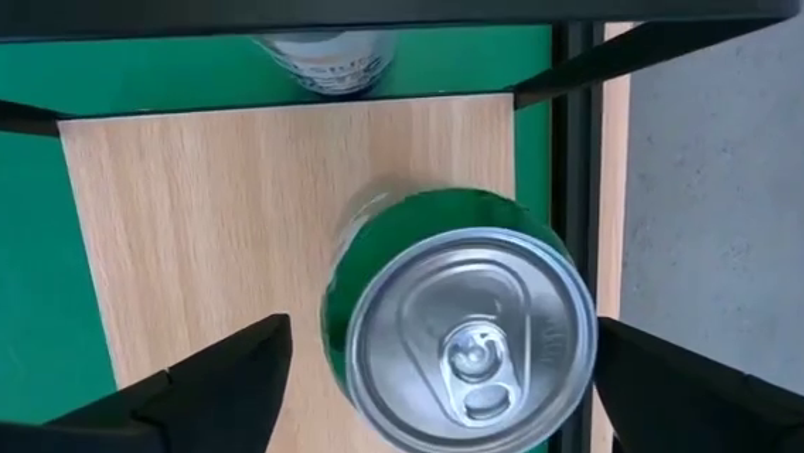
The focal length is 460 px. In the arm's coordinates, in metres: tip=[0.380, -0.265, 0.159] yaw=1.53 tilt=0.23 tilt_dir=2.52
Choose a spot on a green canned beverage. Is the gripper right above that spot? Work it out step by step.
Green canned beverage: pixel (457, 340)
Spot straight below the gripper: (443, 333)
Offset right in the picture: about -0.002 m
Offset up in the picture: about 0.006 m
Picture right, in the arm's axes = (cos(yaw), sin(yaw)) = (cos(1.53), sin(1.53)) = (0.041, 0.999)
Picture up, in the arm's axes = (-sin(yaw), cos(yaw)) = (-0.999, 0.041)
Move = offset right * picture right + offset up * picture up = -0.002 * (0.041, 0.999) + 0.006 * (-0.999, 0.041) = (-0.006, -0.002) m
Target = tip + move = (0.380, -0.265) + (-0.006, -0.002) = (0.374, -0.267) m
Distance to move = sqrt((-0.006)^2 + (-0.002)^2) = 0.006 m
Lined up (within 0.02 m)? 0.006 < 0.02, so yes
